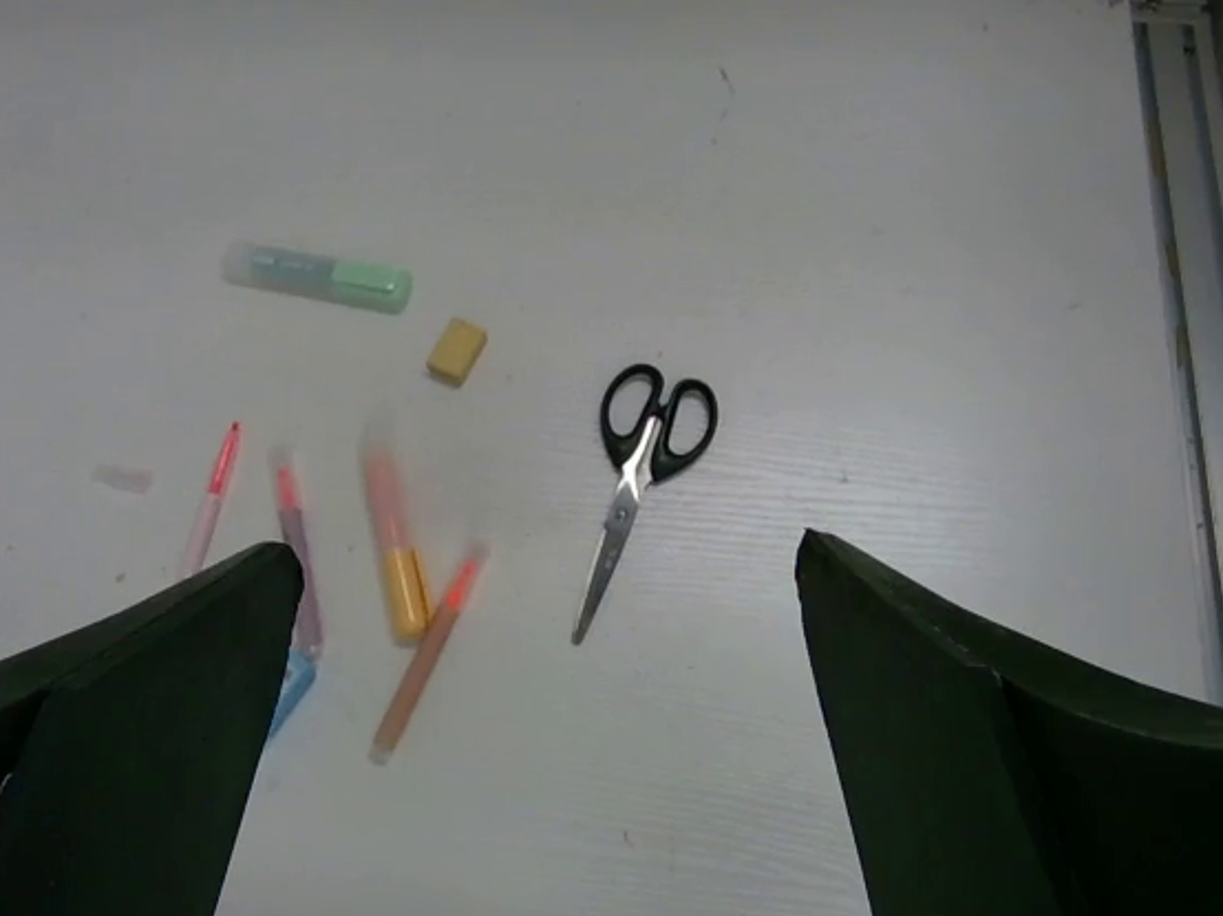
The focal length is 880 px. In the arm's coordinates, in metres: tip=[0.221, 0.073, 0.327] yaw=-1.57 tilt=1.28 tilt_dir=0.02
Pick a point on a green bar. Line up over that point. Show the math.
Green bar: at (318, 274)
Going straight down, the gripper lands at: (609, 723)
Gap right in the image ~ -0.166 m
Gap up in the image ~ 0.256 m
Image right, in the arm's axes = (cos(yaw), sin(yaw)) = (cos(-1.57), sin(-1.57)) = (0.001, -1.000)
Image up, in the arm's axes = (-sin(yaw), cos(yaw)) = (1.000, 0.001)
Move = gap right * image right + gap up * image up = -0.166 * (0.001, -1.000) + 0.256 * (1.000, 0.001) = (0.256, 0.166) m
New position = tip + move = (0.221, 0.073) + (0.256, 0.166) = (0.477, 0.239) m
Length of the move = sqrt(0.256**2 + 0.166**2) = 0.305 m
Already lined up (within 0.02 m)? 0.305 >= 0.02, so no
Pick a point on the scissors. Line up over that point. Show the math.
Scissors: at (639, 477)
Going straight down, the gripper lands at: (609, 723)
Gap right in the image ~ 0.020 m
Gap up in the image ~ 0.127 m
Image right, in the arm's axes = (cos(yaw), sin(yaw)) = (cos(-1.57), sin(-1.57)) = (0.001, -1.000)
Image up, in the arm's axes = (-sin(yaw), cos(yaw)) = (1.000, 0.001)
Move = gap right * image right + gap up * image up = 0.020 * (0.001, -1.000) + 0.127 * (1.000, 0.001) = (0.127, -0.020) m
New position = tip + move = (0.221, 0.073) + (0.127, -0.020) = (0.348, 0.053) m
Length of the move = sqrt(0.127**2 + (-0.020)**2) = 0.129 m
Already lined up (within 0.02 m)? 0.129 >= 0.02, so no
